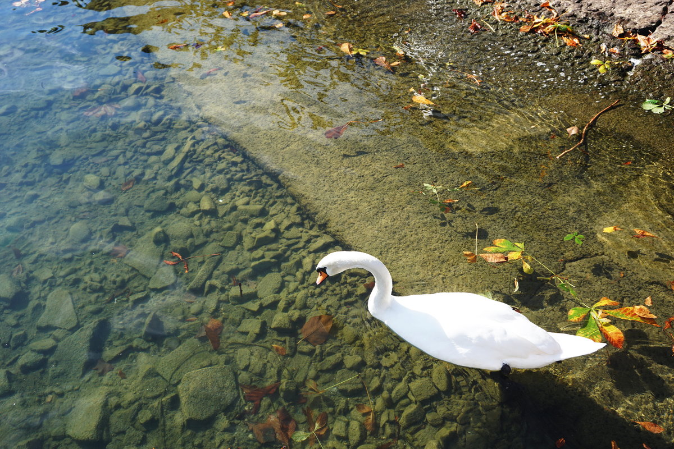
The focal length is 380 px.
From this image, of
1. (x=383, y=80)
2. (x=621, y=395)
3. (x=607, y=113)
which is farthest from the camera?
(x=383, y=80)

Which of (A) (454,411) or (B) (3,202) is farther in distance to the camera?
(B) (3,202)

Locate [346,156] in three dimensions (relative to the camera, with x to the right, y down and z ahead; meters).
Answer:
(0.10, -0.72, 4.05)

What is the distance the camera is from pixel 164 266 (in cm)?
357

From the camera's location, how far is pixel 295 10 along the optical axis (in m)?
6.04

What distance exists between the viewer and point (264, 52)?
17.8ft

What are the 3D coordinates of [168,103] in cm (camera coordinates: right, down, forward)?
(-221, -159, 503)

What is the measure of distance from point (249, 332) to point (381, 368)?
1.09 metres

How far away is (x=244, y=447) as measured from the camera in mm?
2568

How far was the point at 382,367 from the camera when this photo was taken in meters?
2.86

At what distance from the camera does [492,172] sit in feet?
12.3

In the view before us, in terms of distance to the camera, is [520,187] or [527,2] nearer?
[520,187]

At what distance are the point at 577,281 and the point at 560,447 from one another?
123cm

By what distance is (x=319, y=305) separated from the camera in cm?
321

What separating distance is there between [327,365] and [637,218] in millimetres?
2900

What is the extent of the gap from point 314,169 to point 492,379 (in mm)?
2489

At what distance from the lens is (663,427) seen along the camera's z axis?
2.35 metres

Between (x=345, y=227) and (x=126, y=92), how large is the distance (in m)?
3.94

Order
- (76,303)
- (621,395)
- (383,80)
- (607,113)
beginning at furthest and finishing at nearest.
(383,80), (607,113), (76,303), (621,395)

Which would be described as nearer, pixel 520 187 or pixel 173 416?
pixel 173 416

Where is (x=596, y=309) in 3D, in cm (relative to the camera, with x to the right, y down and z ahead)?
(183, 60, 269)

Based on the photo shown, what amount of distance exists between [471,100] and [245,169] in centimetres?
269

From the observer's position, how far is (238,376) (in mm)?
2889
